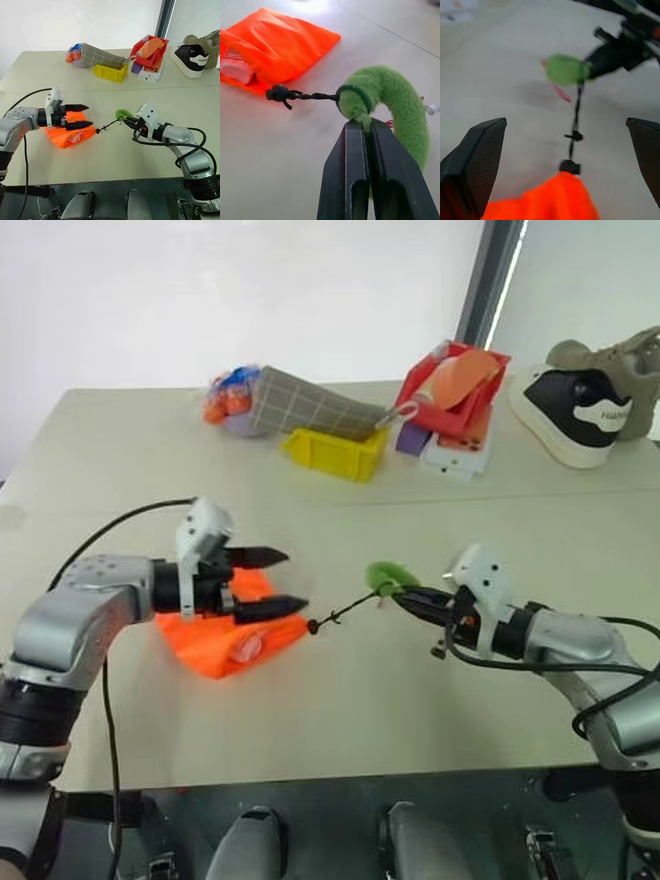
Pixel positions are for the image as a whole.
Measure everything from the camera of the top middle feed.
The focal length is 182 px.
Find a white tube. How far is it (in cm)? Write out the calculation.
Location: (235, 69)
Opposite edges: (222, 57), (250, 82)
Apparent span = sqrt((250 - 222)**2 + (82 - 57)**2) = 38 px
Physical span ~ 4.4 cm
Distance = focal length * physical span / apparent span = 182 * 4.4 / 38 = 21.1 cm
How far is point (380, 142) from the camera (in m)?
0.072
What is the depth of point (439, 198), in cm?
14.2
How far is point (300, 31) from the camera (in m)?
0.267
